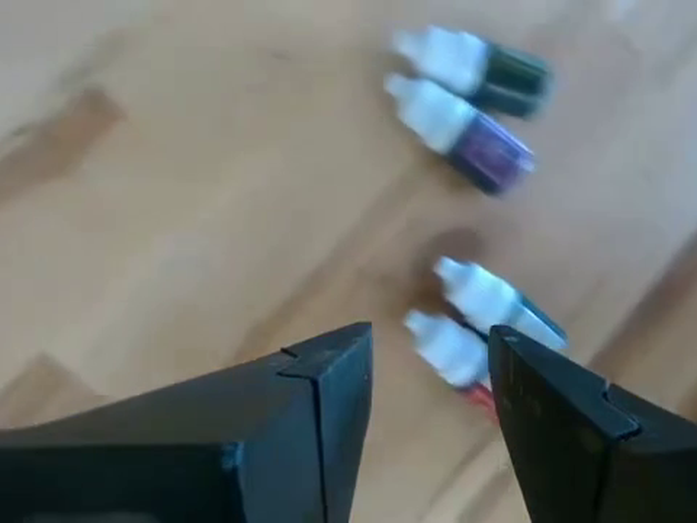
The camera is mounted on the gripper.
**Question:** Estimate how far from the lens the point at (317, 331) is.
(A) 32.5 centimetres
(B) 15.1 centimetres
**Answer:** B

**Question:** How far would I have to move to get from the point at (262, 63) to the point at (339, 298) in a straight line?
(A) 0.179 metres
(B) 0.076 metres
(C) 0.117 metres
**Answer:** B

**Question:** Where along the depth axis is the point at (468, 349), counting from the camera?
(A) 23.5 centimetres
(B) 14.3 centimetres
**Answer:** B

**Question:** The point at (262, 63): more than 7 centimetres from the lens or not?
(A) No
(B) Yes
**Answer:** B

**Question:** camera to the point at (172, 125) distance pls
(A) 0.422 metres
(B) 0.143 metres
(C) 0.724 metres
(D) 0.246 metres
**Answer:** B

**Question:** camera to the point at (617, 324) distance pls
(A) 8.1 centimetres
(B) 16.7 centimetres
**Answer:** B

